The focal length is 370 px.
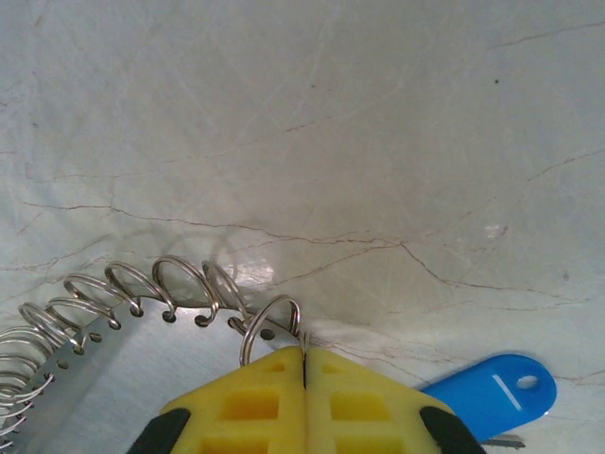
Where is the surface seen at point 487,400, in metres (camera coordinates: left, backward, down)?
(-0.053, -0.104, 0.048)

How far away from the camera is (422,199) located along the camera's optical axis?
3.44 inches

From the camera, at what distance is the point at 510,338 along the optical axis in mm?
98

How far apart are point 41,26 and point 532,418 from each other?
0.527 ft

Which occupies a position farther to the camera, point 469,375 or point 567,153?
point 469,375

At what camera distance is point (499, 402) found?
103mm

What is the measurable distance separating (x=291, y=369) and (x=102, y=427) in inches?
4.15

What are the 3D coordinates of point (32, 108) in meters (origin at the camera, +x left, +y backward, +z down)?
(0.067, -0.093, -0.030)

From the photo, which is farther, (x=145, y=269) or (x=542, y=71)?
(x=145, y=269)

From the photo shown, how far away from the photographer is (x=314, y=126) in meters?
0.085

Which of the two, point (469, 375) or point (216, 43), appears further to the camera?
point (469, 375)

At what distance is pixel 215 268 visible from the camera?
0.104 metres

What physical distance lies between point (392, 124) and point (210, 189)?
47 millimetres

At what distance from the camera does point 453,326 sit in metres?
0.099

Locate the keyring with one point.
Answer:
(118, 357)

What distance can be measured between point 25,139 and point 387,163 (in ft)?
0.307

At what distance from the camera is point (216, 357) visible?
0.115 m

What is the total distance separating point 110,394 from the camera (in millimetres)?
130
